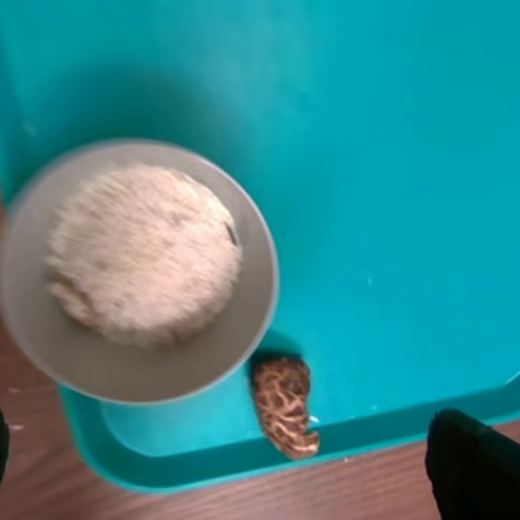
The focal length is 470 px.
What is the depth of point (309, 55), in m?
0.230
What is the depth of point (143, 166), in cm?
22.6
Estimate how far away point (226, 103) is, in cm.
23.2
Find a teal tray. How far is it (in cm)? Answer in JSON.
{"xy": [396, 116], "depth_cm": 24.3}
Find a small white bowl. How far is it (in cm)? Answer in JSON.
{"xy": [123, 374], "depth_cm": 23.4}
